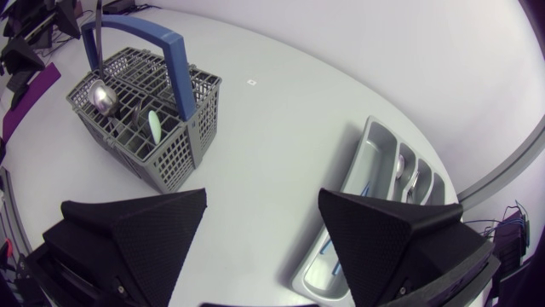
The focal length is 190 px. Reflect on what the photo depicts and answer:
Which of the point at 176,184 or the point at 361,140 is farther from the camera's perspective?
the point at 361,140

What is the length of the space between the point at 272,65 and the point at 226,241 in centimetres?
43.5

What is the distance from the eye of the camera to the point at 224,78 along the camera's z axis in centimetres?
42.5

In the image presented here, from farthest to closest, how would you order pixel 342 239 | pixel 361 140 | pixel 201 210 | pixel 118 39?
pixel 118 39, pixel 361 140, pixel 201 210, pixel 342 239

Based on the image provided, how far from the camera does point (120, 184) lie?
0.793 feet

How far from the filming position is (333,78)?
1.713 feet

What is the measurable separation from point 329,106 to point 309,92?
0.197 ft

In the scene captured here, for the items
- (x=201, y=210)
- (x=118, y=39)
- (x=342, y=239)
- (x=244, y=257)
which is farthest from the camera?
(x=118, y=39)

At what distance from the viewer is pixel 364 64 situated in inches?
20.67

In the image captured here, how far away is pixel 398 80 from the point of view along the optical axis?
1.625 feet

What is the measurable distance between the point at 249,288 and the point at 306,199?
164 millimetres

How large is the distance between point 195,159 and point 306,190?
0.182 m

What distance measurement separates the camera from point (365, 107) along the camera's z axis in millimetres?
479

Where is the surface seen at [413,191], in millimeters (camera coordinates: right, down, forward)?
(345, 111, 343)

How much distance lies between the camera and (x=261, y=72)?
0.462 meters

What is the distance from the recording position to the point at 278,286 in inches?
8.38

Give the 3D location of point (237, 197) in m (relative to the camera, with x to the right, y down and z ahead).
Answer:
(-0.041, 0.080, 0.278)

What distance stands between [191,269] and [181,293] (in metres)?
0.040

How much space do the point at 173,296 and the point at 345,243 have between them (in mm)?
245

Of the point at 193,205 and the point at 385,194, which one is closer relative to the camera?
the point at 193,205

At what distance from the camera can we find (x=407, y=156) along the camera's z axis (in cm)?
35.3

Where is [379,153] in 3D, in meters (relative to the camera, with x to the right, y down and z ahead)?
(0.260, 0.023, 0.385)
